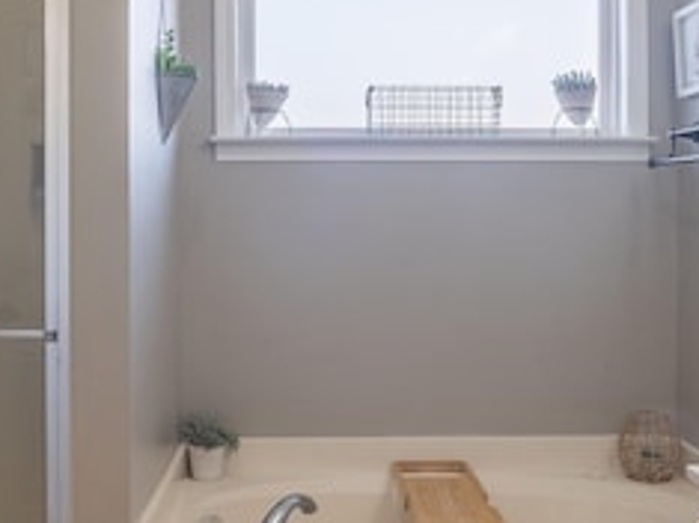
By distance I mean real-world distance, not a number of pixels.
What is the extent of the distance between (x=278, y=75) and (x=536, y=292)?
1.10 meters

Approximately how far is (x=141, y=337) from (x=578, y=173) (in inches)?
58.1

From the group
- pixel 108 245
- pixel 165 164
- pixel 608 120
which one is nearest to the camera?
pixel 108 245

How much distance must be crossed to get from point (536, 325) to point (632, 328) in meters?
0.31

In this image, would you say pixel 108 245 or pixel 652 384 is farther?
pixel 652 384

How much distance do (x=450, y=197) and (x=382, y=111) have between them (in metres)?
0.36

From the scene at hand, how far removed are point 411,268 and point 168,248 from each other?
0.78 m

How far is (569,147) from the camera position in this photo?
266 cm

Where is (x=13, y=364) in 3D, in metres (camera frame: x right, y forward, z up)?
(-0.82, 2.06, -0.24)

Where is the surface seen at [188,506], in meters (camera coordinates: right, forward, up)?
(-0.45, 2.39, -0.67)

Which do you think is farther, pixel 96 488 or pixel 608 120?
pixel 608 120

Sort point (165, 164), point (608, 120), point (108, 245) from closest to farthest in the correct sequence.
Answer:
point (108, 245)
point (165, 164)
point (608, 120)

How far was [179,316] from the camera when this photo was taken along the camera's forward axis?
8.67 ft

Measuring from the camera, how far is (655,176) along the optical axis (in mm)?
2692

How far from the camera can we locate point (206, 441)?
2593 millimetres

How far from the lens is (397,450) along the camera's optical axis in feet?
8.95

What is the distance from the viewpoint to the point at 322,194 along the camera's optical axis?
2.66 meters

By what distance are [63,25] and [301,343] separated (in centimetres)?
125

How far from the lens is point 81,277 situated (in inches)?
72.0

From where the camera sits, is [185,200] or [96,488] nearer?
[96,488]

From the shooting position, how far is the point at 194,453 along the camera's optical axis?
2600mm

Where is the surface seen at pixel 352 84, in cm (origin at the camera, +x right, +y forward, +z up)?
(1, 275, 60)

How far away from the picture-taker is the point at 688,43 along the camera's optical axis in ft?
8.12
